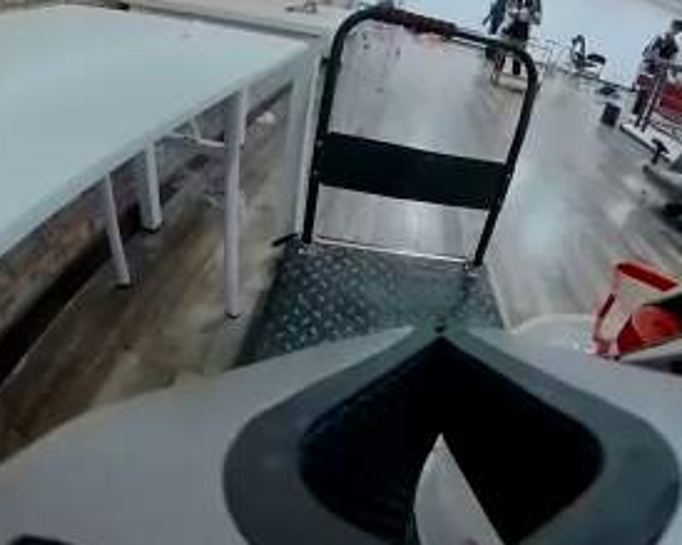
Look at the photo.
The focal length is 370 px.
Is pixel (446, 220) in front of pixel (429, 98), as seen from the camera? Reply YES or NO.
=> YES
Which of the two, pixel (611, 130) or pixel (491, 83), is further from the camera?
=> pixel (491, 83)
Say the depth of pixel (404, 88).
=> 3.21 metres
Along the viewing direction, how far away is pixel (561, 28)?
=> 3.68 metres
